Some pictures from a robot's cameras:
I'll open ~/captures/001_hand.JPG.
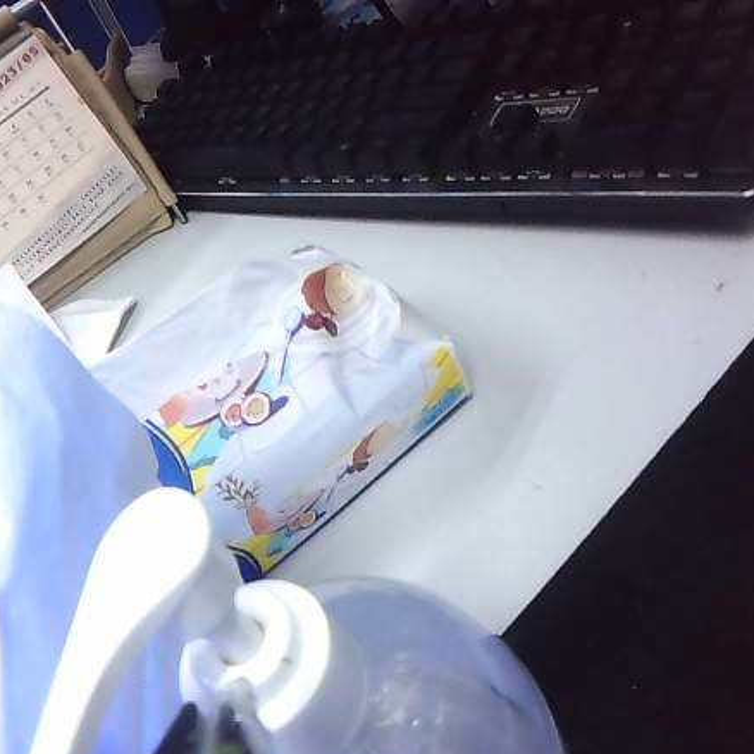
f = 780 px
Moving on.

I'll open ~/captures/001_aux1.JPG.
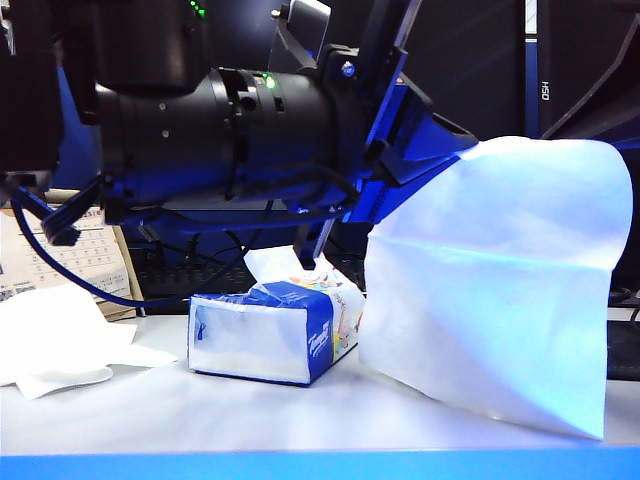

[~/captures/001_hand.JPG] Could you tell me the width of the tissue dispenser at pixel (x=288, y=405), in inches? 4.1
